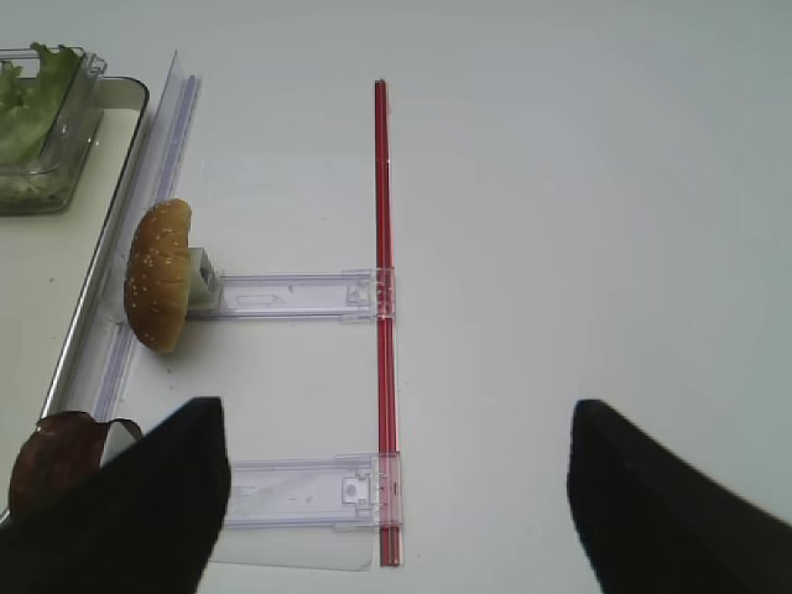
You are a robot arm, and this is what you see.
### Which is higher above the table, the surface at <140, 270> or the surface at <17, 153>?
The surface at <140, 270>.

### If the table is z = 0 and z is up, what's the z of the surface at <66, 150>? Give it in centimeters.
3 cm.

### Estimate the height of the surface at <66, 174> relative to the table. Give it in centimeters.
2 cm.

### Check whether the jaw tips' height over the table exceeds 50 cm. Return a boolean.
False.

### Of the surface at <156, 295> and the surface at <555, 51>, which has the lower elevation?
The surface at <555, 51>.

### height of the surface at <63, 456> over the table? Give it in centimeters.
6 cm.

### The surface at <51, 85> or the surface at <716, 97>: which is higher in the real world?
The surface at <51, 85>.

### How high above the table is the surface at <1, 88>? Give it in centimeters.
5 cm.

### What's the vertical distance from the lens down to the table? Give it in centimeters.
34 cm.

